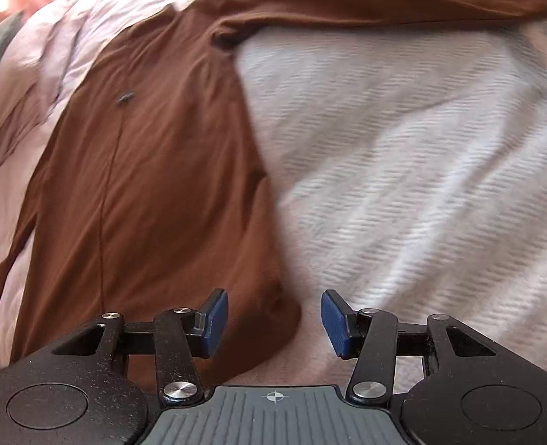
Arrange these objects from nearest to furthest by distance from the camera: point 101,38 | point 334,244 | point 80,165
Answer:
point 334,244, point 80,165, point 101,38

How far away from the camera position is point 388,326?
85 mm

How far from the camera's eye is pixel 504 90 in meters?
0.17

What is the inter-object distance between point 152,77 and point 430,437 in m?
0.43

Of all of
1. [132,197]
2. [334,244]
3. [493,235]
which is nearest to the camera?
[493,235]

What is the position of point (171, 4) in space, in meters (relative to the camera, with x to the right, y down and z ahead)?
(-0.165, -0.353, 0.414)

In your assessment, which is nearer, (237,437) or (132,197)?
(237,437)

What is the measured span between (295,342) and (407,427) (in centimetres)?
15.5

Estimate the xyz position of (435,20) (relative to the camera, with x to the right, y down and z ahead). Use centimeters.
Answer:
(14.2, -17.3, 21.2)

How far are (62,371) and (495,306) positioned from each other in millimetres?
190

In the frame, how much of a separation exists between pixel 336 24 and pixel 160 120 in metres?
0.20

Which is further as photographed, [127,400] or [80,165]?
[80,165]

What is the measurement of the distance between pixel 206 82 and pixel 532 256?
1.032 feet

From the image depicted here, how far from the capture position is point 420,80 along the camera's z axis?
0.20 m

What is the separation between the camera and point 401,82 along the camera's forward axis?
0.21 meters

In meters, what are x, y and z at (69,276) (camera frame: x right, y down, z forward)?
(-0.222, 0.060, 0.296)

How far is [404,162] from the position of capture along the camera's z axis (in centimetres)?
19.6

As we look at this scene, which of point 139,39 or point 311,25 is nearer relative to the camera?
point 311,25

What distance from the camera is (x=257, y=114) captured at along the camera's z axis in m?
0.26

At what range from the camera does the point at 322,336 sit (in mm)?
189

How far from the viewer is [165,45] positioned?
1.223ft

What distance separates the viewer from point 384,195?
0.645 feet

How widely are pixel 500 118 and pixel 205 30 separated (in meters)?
0.34
